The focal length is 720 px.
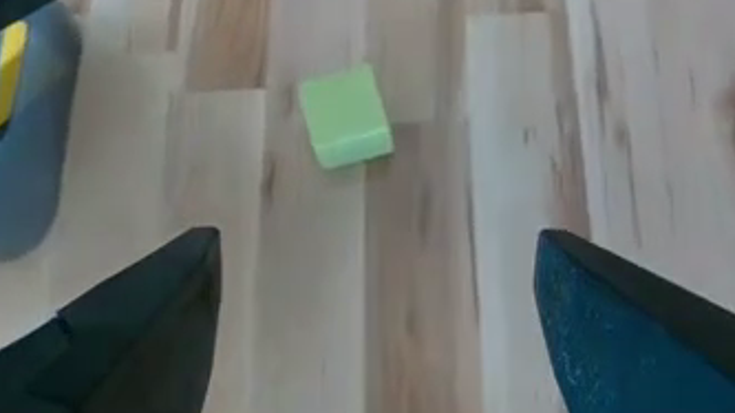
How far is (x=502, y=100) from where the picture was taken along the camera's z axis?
0.303m

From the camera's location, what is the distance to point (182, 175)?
30.8cm

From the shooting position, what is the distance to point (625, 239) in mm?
283

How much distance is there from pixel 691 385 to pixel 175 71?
28.7 centimetres

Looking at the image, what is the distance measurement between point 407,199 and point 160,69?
0.130m

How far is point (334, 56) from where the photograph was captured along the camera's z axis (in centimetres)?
31.6

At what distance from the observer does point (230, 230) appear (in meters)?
0.300

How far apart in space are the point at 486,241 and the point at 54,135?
0.190 metres

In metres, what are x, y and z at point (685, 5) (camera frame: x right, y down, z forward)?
(0.135, -0.086, 0.306)

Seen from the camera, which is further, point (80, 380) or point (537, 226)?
point (537, 226)

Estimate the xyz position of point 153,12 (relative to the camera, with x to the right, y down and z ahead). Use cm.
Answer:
(-10.3, -9.4, 33.2)

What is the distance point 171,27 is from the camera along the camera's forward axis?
0.329m

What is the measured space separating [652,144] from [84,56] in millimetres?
256

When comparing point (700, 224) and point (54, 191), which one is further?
point (54, 191)

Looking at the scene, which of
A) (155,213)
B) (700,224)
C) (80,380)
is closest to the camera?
(80,380)

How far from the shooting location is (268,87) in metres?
0.315

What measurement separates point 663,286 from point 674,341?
1.5 centimetres

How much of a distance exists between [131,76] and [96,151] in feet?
0.128

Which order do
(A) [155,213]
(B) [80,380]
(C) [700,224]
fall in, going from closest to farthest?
(B) [80,380], (C) [700,224], (A) [155,213]

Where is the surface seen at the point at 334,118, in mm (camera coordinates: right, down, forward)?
(-13, -35, 277)

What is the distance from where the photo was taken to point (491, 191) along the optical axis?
0.293 metres

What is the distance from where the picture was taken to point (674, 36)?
302mm
